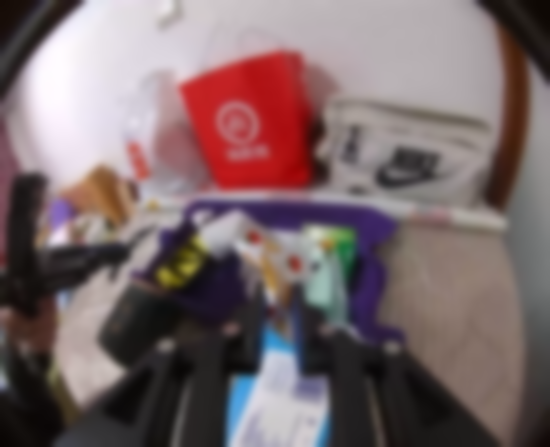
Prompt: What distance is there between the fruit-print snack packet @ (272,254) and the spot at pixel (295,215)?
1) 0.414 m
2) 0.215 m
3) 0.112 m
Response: 2

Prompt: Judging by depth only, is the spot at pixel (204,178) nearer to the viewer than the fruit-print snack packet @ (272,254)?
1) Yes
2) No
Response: 2

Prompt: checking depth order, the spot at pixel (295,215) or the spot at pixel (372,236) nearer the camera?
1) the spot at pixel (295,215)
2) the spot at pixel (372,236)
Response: 2

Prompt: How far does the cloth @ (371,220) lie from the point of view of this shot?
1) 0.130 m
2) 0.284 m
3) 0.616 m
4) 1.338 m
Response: 2

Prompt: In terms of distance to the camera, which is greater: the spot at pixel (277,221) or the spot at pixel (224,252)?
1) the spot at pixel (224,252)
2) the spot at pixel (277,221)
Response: 2

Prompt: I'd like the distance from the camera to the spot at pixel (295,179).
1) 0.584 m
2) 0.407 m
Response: 2

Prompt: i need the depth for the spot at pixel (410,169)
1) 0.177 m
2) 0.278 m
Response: 2

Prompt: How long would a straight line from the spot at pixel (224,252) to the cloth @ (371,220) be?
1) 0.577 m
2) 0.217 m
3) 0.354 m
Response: 2

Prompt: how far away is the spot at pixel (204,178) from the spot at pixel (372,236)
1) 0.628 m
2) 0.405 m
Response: 2

